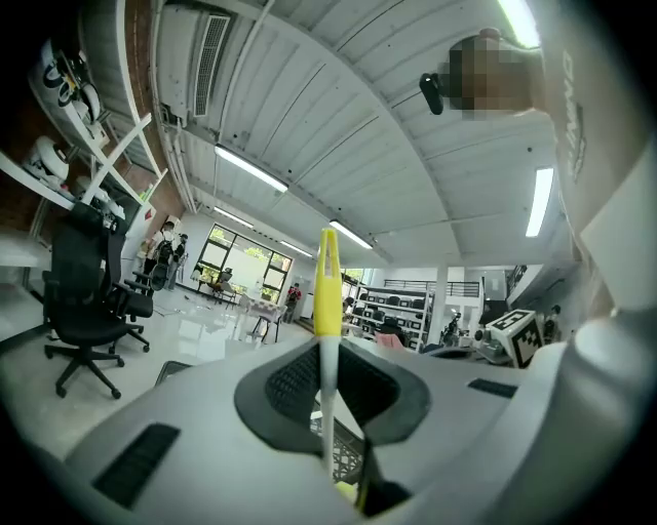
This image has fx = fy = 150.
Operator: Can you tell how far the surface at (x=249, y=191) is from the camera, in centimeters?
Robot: 315
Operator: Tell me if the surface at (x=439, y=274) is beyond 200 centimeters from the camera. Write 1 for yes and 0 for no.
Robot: 1
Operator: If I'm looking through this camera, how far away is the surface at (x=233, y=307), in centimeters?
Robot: 467
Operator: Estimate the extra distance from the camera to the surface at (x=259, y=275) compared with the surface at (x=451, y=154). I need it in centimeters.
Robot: 451
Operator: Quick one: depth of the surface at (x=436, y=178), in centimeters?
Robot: 165
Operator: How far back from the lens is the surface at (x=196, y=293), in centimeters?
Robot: 432
